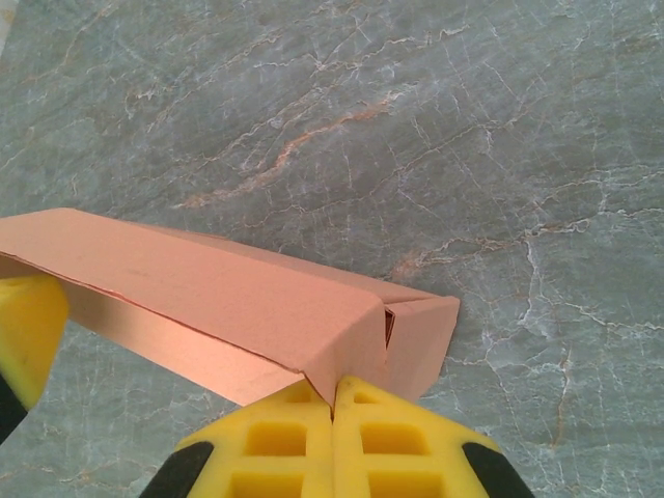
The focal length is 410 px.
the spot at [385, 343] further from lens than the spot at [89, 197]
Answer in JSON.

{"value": false}

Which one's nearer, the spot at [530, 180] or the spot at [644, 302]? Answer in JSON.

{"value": "spot at [644, 302]"}

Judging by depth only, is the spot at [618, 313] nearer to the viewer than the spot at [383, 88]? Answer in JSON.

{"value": true}

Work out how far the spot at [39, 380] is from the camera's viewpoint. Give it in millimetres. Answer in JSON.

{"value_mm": 120}

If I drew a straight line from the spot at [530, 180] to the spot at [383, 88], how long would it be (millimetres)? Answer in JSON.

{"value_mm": 104}

